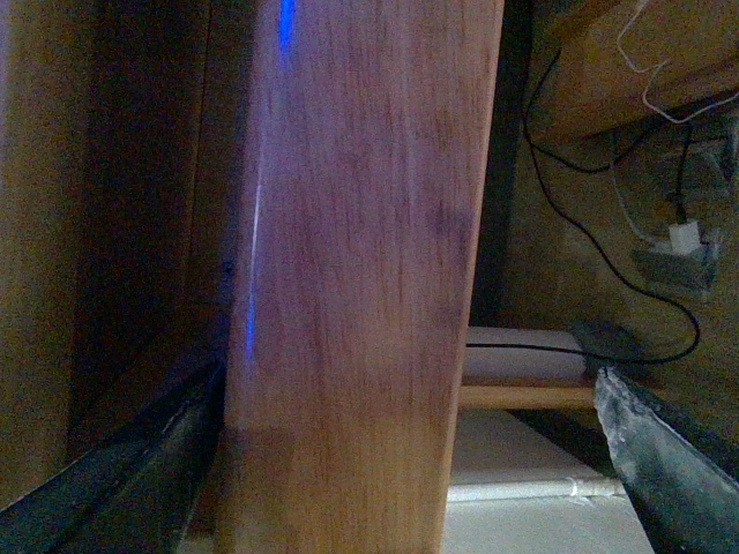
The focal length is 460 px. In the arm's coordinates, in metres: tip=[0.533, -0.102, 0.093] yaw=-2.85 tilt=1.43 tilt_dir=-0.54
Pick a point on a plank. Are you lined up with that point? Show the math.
Plank: pixel (357, 289)
Where the gripper would land if lowered vertically: (409, 380)
Offset right in the picture ~ 0.022 m (measured in the arm's xy plane; from this camera angle, the point appears left of the landing spot)
Offset up in the picture ~ 0.013 m
Picture right, in the arm's axes = (cos(yaw), sin(yaw)) = (cos(-2.85), sin(-2.85)) = (-0.958, -0.287)
Picture up, in the arm's axes = (-sin(yaw), cos(yaw)) = (0.287, -0.958)
Move = offset right * picture right + offset up * picture up = 0.022 * (-0.958, -0.287) + 0.013 * (0.287, -0.958) = (-0.017, -0.019) m
Target = tip + move = (0.533, -0.102) + (-0.017, -0.019) = (0.516, -0.121) m
Length of the move = sqrt((-0.017)**2 + (-0.019)**2) = 0.025 m
Lined up (within 0.02 m)? 0.025 >= 0.02, so no
